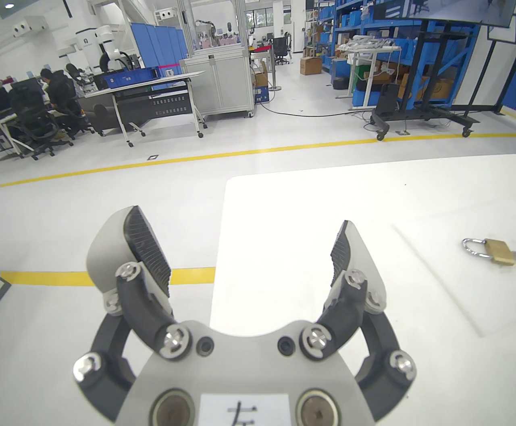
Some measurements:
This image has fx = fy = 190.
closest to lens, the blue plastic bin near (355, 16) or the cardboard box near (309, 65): The blue plastic bin.
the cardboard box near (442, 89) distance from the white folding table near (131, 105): 4.134 meters.
